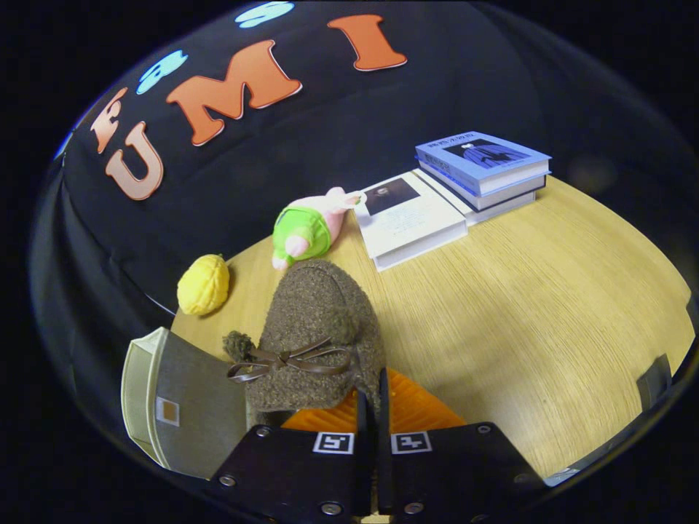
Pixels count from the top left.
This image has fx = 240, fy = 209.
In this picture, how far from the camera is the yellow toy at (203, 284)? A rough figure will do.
Approximately 48cm.
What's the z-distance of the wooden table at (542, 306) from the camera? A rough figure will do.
Approximately 21cm.
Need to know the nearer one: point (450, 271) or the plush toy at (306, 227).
Point (450, 271).
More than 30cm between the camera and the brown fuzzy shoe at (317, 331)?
Nope.
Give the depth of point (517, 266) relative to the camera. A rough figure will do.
Approximately 26cm.
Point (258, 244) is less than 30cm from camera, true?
Nope.
